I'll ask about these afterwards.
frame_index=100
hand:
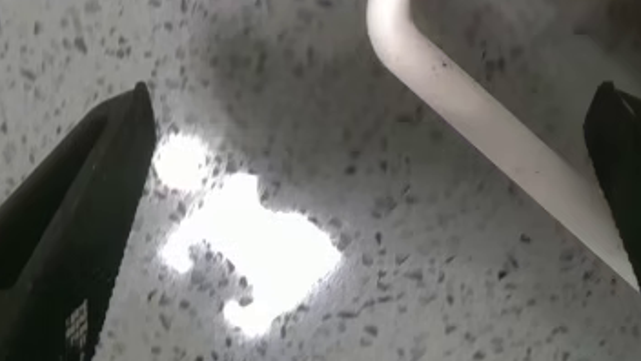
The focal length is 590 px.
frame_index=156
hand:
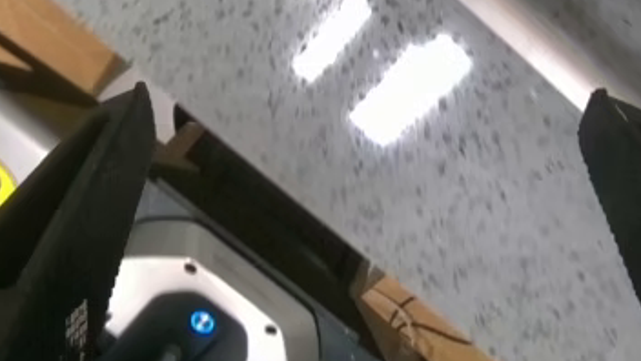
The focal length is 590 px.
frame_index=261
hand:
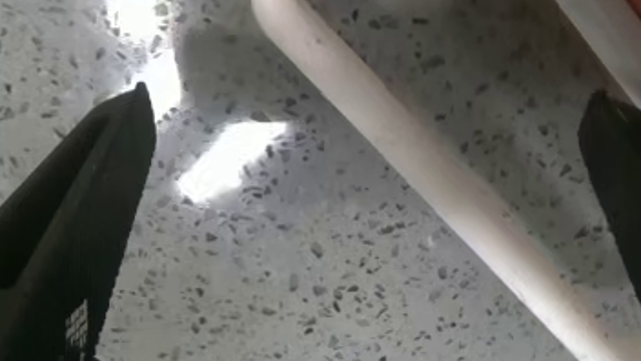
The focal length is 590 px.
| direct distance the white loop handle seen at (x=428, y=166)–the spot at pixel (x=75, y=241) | 7.6 centimeters |
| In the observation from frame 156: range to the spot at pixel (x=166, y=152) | 37.8 centimeters |
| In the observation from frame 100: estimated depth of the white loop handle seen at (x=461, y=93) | 11.5 centimeters |
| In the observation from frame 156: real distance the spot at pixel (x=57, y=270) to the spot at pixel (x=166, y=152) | 30.2 centimeters |
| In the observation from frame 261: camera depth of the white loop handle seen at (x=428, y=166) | 13.3 centimeters |
